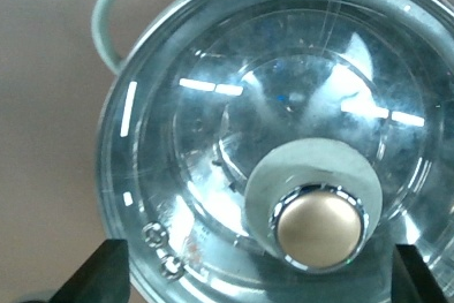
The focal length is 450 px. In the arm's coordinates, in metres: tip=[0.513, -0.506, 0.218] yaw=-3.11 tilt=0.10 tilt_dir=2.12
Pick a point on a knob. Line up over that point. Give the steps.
Knob: pixel (319, 227)
Where the gripper would land: (262, 214)
Gap right in the picture: about 0.025 m
Gap up in the picture: about 0.000 m
Picture right, in the arm's axes = (cos(yaw), sin(yaw)) = (cos(-3.11), sin(-3.11)) = (-1.000, -0.032)
Picture up, in the arm's axes = (-sin(yaw), cos(yaw)) = (0.032, -1.000)
Move = gap right * picture right + gap up * picture up = 0.025 * (-1.000, -0.032) + 0.000 * (0.032, -1.000) = (-0.025, -0.001) m
New position = tip + move = (0.513, -0.506) + (-0.025, -0.001) = (0.488, -0.507) m
Distance to move = sqrt((-0.025)^2 + (-0.001)^2) = 0.025 m
Lined up to begin with (within 0.02 m)? 0.025 >= 0.02, so no
